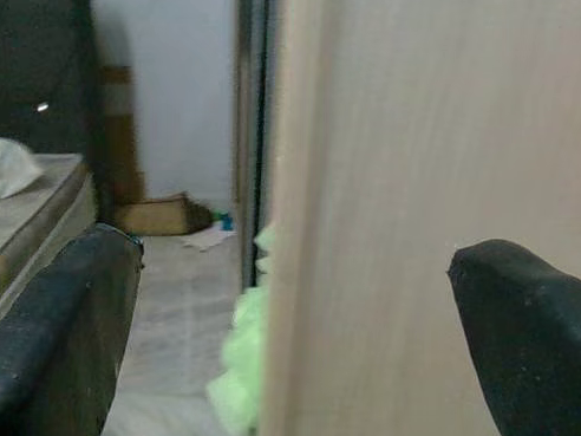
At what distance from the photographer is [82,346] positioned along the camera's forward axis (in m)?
0.067

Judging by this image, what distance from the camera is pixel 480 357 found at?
0.092 m

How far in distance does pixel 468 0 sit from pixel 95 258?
0.212 metres

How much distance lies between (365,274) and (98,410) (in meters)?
0.211

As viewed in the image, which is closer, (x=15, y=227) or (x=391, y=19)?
(x=391, y=19)

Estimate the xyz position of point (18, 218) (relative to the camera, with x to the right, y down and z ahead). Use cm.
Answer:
(-60.1, 0.0, 102.3)

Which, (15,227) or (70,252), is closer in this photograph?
(70,252)

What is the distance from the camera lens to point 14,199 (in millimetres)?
1124

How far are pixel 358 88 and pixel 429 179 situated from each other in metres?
0.062

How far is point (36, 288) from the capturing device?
67mm

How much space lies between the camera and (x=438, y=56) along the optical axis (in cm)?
23.4

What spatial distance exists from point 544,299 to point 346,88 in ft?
0.579

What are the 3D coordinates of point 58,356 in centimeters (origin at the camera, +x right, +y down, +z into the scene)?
(-3.0, 1.8, 6.0)

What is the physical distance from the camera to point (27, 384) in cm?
5.5

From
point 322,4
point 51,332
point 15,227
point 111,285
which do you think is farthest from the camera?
point 15,227

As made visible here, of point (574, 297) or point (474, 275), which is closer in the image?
point (574, 297)

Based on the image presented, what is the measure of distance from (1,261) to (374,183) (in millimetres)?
855

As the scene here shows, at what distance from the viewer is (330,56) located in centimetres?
22.7

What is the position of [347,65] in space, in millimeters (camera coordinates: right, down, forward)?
(26, -71, 230)

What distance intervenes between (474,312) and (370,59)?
165 millimetres

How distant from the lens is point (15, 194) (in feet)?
3.756

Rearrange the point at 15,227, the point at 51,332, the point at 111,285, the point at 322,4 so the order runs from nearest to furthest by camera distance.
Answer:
1. the point at 51,332
2. the point at 111,285
3. the point at 322,4
4. the point at 15,227

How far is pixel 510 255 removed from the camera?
9.1 centimetres
